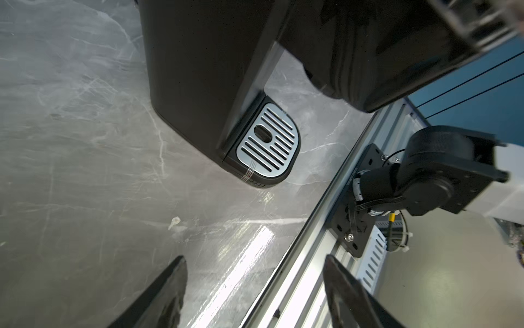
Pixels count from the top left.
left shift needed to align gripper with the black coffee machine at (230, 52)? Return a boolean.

true

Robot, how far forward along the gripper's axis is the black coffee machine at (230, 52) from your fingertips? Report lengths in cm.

Roughly 6.4 cm.

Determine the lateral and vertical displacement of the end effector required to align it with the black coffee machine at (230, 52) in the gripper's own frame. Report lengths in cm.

Left 1.6 cm, then up 9.3 cm.

